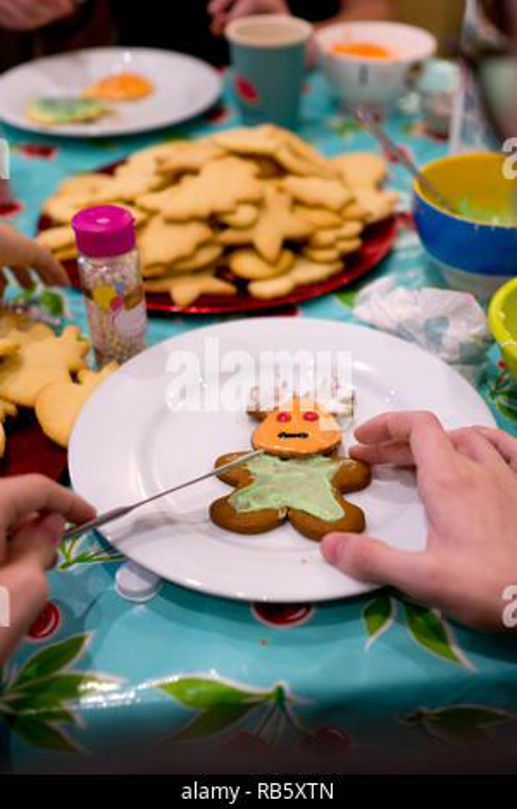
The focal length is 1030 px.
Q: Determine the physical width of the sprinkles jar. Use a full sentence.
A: The sprinkles jar measures 0.038 metres across.
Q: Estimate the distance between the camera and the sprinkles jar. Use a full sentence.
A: The depth of the sprinkles jar is 0.679 metres.
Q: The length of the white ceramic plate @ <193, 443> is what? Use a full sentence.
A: The real-world length of the white ceramic plate @ <193, 443> comes to approximately 0.255 metres.
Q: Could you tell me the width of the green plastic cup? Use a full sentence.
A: The true width of the green plastic cup is 0.071 metres.
